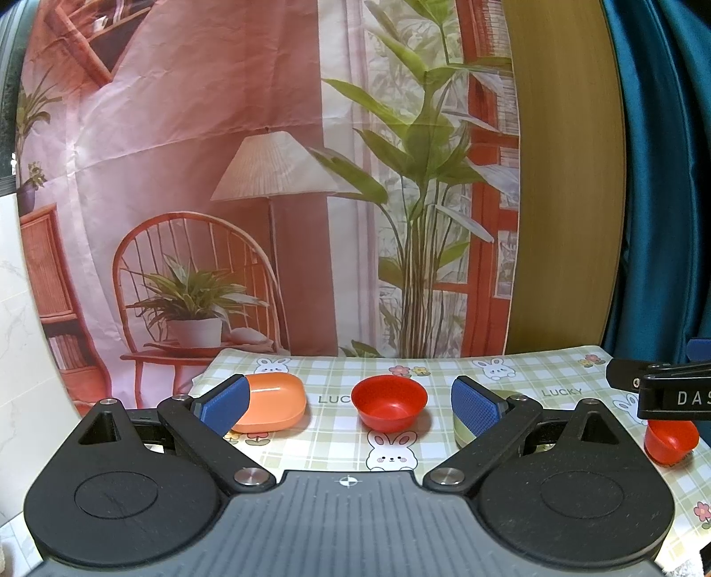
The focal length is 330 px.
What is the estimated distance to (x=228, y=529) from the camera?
4.2cm

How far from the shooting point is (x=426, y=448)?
404 millimetres

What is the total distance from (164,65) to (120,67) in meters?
0.126

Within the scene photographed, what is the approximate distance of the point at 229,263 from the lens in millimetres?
597

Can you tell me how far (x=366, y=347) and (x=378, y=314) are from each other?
3.37 inches

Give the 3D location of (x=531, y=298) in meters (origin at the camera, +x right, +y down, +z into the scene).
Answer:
(0.381, 0.008, 0.605)

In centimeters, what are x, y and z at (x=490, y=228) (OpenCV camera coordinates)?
(26.9, -12.5, 56.9)

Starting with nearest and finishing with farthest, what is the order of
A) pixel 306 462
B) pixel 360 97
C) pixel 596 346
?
pixel 306 462 → pixel 360 97 → pixel 596 346

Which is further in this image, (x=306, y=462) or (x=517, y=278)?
(x=517, y=278)

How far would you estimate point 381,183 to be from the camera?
54.5 cm

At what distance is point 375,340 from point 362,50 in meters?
0.569

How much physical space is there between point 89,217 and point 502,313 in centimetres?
90.0

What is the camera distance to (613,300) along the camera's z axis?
0.593 m

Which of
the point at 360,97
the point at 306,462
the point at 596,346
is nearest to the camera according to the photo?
the point at 306,462

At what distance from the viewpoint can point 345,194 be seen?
0.550 m

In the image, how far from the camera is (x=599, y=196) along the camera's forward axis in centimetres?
51.1

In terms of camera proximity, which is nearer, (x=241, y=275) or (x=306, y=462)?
(x=306, y=462)

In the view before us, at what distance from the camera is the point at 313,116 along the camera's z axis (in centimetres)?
50.2

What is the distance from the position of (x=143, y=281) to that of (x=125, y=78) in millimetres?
446

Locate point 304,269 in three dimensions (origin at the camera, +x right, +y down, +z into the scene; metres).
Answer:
(-0.079, -0.047, 0.610)

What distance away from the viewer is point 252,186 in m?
0.540

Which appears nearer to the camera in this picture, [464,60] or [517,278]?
[464,60]

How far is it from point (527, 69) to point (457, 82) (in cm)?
16.3
